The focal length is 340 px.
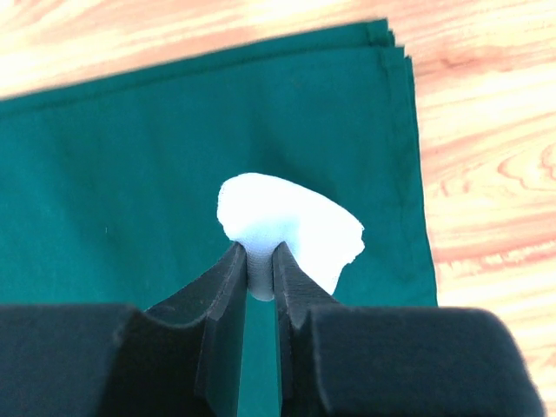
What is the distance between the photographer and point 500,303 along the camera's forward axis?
203 millimetres

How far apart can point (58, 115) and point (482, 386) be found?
0.207m

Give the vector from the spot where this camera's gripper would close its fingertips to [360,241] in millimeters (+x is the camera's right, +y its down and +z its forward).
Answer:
(50, -1, 24)

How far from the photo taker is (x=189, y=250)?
190mm

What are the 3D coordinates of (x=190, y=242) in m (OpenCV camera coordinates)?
(-0.048, 0.020, 0.189)

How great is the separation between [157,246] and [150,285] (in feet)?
0.079

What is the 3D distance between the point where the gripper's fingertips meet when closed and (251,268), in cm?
1.3

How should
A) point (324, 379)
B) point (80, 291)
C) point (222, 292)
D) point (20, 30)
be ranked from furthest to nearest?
point (80, 291)
point (20, 30)
point (222, 292)
point (324, 379)

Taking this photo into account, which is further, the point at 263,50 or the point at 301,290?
the point at 263,50

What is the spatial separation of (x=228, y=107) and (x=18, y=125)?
111 mm

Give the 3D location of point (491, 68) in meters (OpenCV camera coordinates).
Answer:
(0.114, -0.073, 0.177)

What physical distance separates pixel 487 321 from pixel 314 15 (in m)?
0.174

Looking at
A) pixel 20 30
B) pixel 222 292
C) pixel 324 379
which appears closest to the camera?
pixel 324 379

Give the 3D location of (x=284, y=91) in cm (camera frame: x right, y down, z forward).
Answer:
(0.5, -5.9, 17.5)

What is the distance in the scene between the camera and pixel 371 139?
18.0cm

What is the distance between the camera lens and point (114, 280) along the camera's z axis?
0.632ft

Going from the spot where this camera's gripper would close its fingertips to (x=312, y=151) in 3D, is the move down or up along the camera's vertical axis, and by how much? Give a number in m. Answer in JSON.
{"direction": "up", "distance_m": 0.049}

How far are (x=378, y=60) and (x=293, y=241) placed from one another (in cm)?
10.4

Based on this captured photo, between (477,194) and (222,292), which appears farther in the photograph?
(477,194)

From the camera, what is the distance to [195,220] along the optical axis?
18.7 cm

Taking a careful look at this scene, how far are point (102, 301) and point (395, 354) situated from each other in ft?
0.664

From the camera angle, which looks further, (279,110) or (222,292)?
(279,110)

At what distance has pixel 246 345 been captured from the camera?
0.202 meters

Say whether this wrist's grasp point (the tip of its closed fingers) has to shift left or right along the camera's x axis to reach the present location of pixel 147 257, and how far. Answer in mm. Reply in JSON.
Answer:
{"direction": "left", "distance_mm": 66}

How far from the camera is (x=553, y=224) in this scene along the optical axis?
194mm

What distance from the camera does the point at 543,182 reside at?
0.621 ft

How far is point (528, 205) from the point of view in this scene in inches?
7.55
